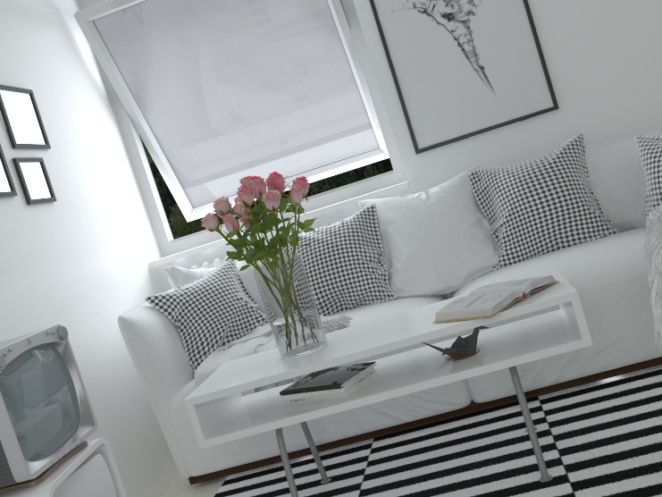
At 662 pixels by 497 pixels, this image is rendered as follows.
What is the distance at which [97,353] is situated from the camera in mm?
3383

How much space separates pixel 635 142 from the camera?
10.7 feet

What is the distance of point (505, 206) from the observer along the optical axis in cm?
342

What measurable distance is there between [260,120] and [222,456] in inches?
78.0

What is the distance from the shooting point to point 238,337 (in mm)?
3495

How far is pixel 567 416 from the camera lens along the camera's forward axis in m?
2.73

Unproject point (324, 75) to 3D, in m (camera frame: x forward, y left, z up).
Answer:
(4.26, 0.03, 0.93)

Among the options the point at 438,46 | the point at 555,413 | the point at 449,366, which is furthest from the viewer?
the point at 438,46

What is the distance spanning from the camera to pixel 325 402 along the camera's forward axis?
242 cm

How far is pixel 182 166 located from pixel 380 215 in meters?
1.44

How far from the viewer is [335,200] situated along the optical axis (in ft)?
13.8

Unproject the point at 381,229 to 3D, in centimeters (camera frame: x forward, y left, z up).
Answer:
(365, -23, 9)

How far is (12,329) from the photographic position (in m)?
2.85

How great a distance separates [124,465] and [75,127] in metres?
1.61

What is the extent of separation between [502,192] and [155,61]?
6.48ft

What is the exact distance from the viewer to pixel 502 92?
3877 mm

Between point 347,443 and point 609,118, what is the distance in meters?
2.02

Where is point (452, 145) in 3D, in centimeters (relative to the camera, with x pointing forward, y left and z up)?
(395, -61, 51)

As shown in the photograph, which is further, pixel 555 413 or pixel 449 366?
pixel 555 413

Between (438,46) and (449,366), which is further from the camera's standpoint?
(438,46)

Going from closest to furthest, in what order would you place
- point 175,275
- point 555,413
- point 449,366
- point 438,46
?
1. point 449,366
2. point 555,413
3. point 175,275
4. point 438,46

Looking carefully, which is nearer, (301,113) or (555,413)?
(555,413)

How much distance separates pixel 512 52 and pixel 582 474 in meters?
2.26
